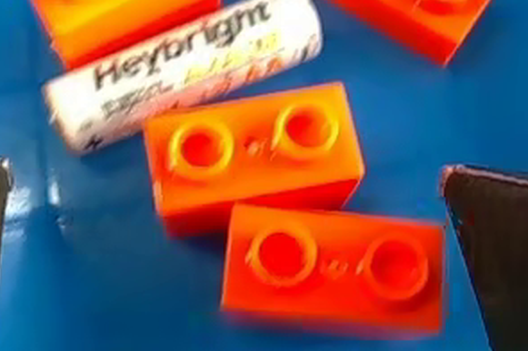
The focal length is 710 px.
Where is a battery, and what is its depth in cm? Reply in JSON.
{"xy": [249, 42], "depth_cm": 12.1}
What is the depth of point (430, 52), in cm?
13.0
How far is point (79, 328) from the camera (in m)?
0.12
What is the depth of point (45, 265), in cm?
12.1
